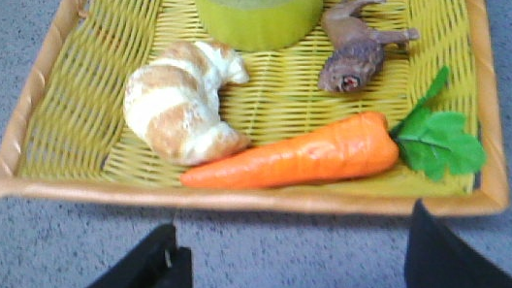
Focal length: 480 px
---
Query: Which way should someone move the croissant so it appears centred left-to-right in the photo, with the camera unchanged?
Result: right
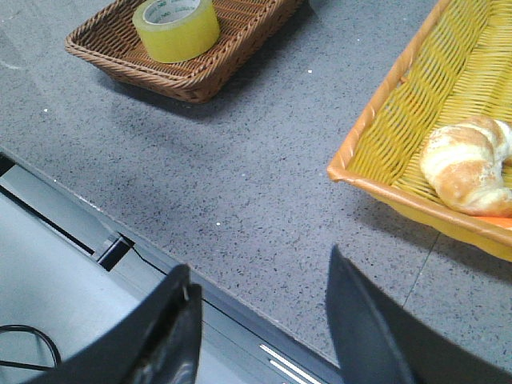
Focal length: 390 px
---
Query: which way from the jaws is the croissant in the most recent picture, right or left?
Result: right
